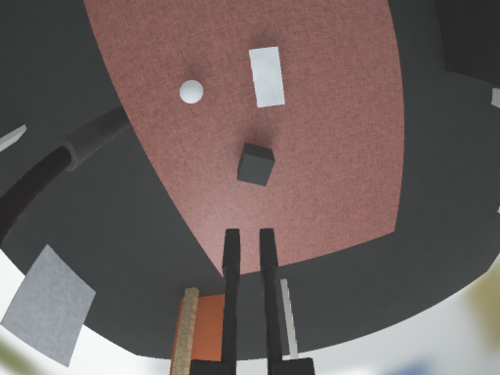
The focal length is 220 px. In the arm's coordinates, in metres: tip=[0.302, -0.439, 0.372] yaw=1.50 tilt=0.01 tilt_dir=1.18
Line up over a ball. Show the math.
Ball: pixel (191, 91)
Spot straight below the gripper: (246, 114)
Error right in the picture: about -0.091 m
Error up in the picture: about 0.056 m
Picture right, in the arm's axes = (cos(yaw), sin(yaw)) = (cos(1.50), sin(1.50)) = (0.071, 0.997)
Picture up, in the arm's axes = (-sin(yaw), cos(yaw)) = (-0.997, 0.071)
Move = error right * picture right + error up * picture up = -0.091 * (0.071, 0.997) + 0.056 * (-0.997, 0.071) = (-0.062, -0.087) m
New position = tip + move = (0.302, -0.439) + (-0.062, -0.087) = (0.240, -0.526) m
Length of the move = sqrt((-0.062)^2 + (-0.087)^2) = 0.107 m
Lined up before the move (within 0.02 m)? 0.107 >= 0.02, so no
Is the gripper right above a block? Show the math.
Block: pixel (267, 76)
Spot straight below the gripper: (246, 114)
Error right in the picture: about 0.037 m
Error up in the picture: about 0.076 m
Picture right, in the arm's axes = (cos(yaw), sin(yaw)) = (cos(1.50), sin(1.50)) = (0.071, 0.997)
Picture up, in the arm's axes = (-sin(yaw), cos(yaw)) = (-0.997, 0.071)
Move = error right * picture right + error up * picture up = 0.037 * (0.071, 0.997) + 0.076 * (-0.997, 0.071) = (-0.073, 0.042) m
New position = tip + move = (0.302, -0.439) + (-0.073, 0.042) = (0.229, -0.397) m
Length of the move = sqrt((-0.073)^2 + 0.042^2) = 0.084 m
Lined up (within 0.02 m)? 0.084 >= 0.02, so no
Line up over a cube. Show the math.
Cube: pixel (255, 164)
Spot straight below the gripper: (246, 114)
Error right in the picture: about 0.016 m
Error up in the picture: about -0.079 m
Picture right, in the arm's axes = (cos(yaw), sin(yaw)) = (cos(1.50), sin(1.50)) = (0.071, 0.997)
Picture up, in the arm's axes = (-sin(yaw), cos(yaw)) = (-0.997, 0.071)
Move = error right * picture right + error up * picture up = 0.016 * (0.071, 0.997) + (-0.079) * (-0.997, 0.071) = (0.080, 0.010) m
New position = tip + move = (0.302, -0.439) + (0.080, 0.010) = (0.382, -0.429) m
Length of the move = sqrt(0.080^2 + 0.010^2) = 0.081 m
Lined up before the move (within 0.02 m)? 0.081 >= 0.02, so no
